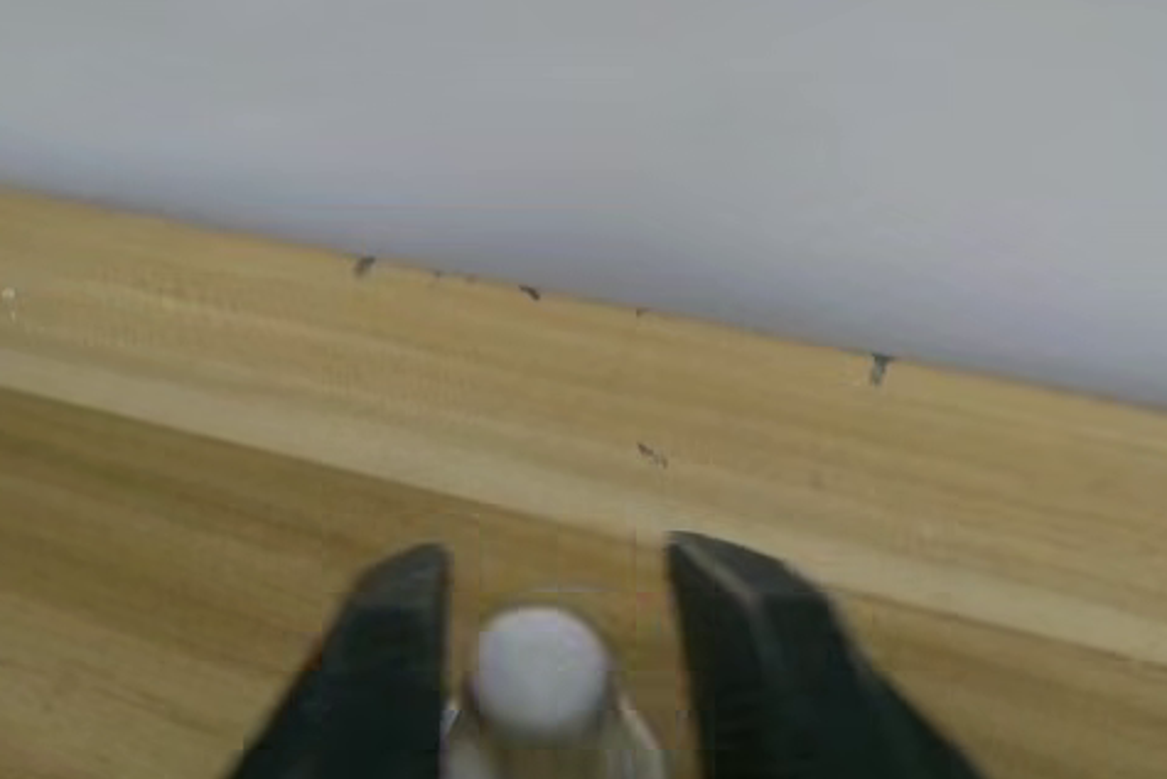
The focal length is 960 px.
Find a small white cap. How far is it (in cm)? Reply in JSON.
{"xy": [544, 672], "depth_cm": 8.8}
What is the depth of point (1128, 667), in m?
0.128
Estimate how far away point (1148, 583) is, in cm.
13.7
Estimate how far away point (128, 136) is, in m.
0.210
